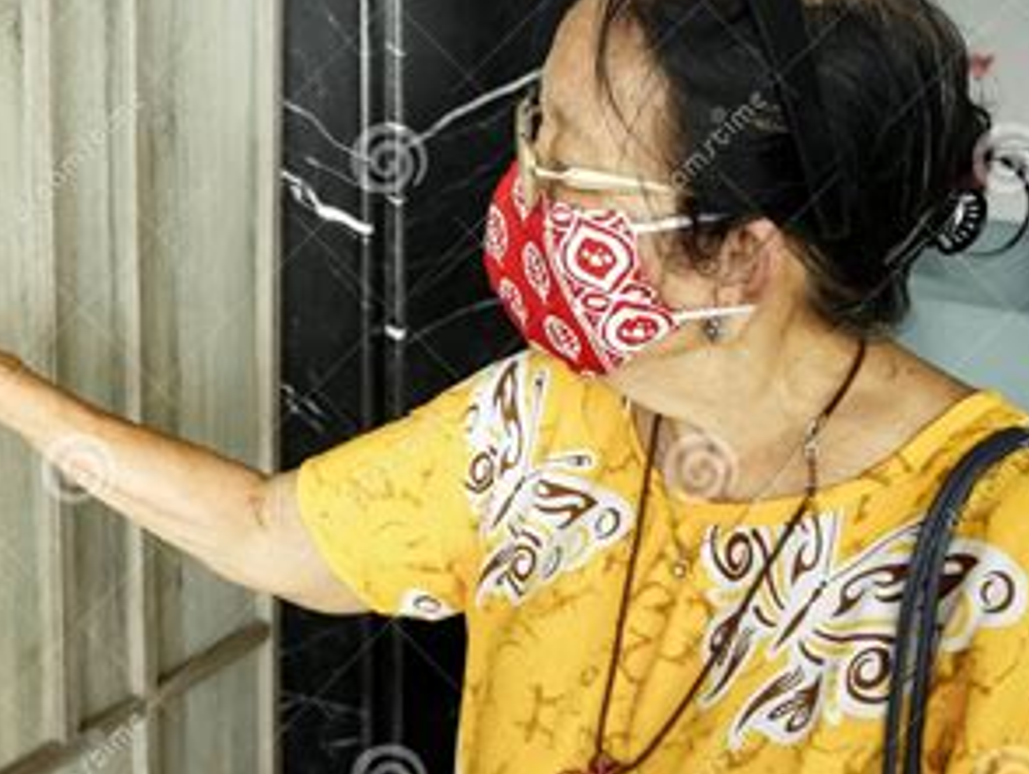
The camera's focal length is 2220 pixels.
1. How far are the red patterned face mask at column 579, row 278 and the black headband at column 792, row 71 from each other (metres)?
It's about 0.17 metres.
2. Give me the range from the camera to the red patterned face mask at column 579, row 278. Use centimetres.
Depth: 126 centimetres.
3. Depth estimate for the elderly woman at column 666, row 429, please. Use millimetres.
Estimated at 1306 millimetres.
